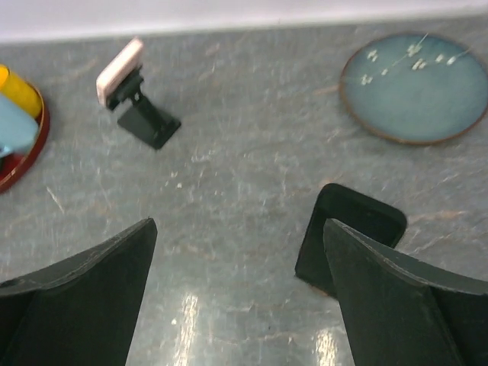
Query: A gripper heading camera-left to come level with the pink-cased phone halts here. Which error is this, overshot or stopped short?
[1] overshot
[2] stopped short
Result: 2
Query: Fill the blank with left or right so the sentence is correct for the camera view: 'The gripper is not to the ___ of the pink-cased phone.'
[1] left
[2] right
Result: 1
